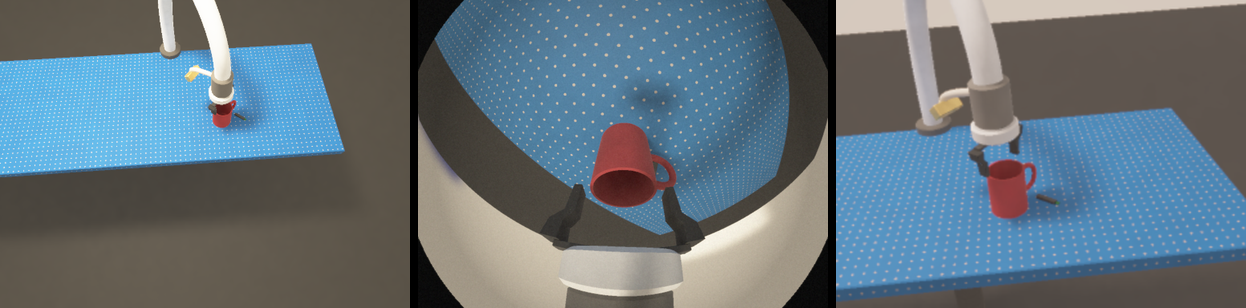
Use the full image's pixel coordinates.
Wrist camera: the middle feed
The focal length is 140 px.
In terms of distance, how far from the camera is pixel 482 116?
2.852 ft

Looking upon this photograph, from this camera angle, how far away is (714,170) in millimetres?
238

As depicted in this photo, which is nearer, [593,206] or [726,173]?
[726,173]

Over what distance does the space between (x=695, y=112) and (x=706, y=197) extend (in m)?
0.25

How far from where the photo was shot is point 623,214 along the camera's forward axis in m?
0.35

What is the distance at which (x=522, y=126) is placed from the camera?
0.18 meters

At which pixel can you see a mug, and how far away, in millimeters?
(630, 156), 128 millimeters

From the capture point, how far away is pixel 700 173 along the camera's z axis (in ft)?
0.80

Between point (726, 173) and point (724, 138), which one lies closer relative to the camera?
point (724, 138)

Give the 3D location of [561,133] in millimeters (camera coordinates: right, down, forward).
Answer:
(-92, -31, 191)

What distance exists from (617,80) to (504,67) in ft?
0.57

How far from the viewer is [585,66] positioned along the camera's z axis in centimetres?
13.3

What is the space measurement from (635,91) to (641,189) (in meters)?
0.12

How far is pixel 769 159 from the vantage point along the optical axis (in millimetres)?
220

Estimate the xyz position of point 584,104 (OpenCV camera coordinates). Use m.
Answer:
(-0.050, -0.064, 0.164)

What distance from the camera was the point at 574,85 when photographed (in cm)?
14.8

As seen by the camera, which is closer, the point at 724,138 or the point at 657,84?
the point at 657,84

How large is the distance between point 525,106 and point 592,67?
0.12 metres
